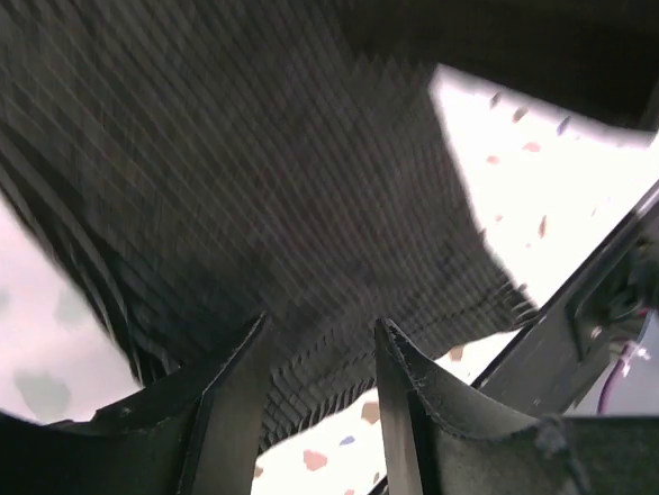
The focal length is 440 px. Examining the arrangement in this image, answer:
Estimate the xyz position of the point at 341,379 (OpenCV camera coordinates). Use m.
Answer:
(0.006, 0.066, 0.218)

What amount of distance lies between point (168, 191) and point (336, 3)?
0.10 meters

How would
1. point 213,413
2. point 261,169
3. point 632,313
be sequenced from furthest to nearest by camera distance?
point 632,313
point 261,169
point 213,413

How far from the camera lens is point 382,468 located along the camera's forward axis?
0.26 m

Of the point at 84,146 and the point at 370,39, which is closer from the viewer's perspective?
the point at 84,146

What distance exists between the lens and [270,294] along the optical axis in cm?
18.2

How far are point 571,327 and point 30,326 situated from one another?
0.36 meters

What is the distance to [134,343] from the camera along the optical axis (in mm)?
158

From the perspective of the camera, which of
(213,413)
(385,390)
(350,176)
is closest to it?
(213,413)

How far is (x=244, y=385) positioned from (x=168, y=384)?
20 mm

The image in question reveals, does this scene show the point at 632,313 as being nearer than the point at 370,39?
No

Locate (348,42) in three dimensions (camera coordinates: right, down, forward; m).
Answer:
(0.007, -0.081, 0.174)

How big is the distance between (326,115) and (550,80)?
0.10 m

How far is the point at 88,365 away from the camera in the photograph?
0.513ft

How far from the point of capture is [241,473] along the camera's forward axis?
100 millimetres

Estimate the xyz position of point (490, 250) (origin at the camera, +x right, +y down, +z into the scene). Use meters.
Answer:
(0.096, 0.002, 0.256)

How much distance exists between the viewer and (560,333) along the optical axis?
343mm

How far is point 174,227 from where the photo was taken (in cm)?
15.7

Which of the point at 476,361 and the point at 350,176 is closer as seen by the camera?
the point at 350,176

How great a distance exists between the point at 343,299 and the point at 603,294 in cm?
26.9

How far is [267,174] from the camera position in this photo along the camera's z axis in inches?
6.77

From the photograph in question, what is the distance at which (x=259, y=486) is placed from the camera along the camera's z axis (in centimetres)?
21.1

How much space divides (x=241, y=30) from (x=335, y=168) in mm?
63
